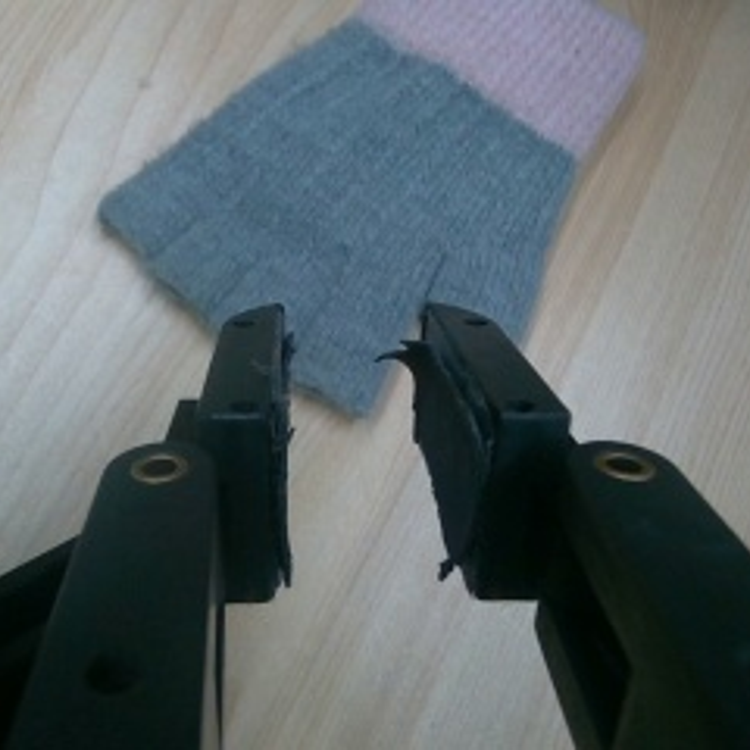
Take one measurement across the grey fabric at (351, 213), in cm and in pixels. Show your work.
Physical span: about 11.0 cm
Edge pixels: (210, 117), (519, 329)
Span in pixels = sqrt((519 - 210)^2 + (329 - 117)^2) = 375 px
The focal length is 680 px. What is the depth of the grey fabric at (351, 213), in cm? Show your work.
Distance = focal length * physical span / span in pixels = 680 * 11.0 / 375 = 19.9 cm
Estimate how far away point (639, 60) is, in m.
0.231
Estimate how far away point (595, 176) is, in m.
0.214
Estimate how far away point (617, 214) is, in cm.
21.1
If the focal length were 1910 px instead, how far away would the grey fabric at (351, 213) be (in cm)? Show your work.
Distance = focal length * physical span / span in pixels = 1910 * 11.0 / 375 = 56.0 cm
